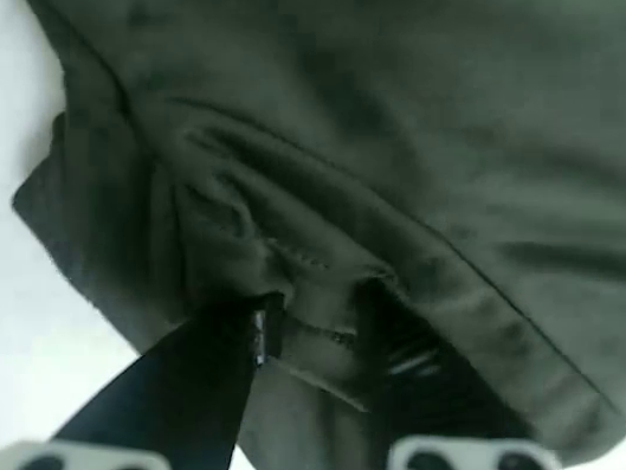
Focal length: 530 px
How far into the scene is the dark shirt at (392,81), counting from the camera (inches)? Approximately 4.1 inches.
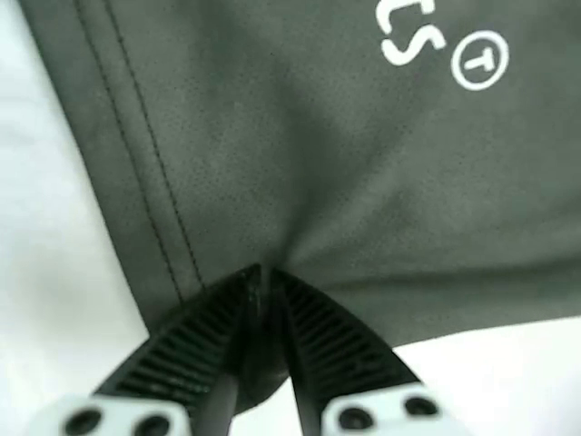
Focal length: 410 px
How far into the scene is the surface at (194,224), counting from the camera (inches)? Approximately 4.4 inches.
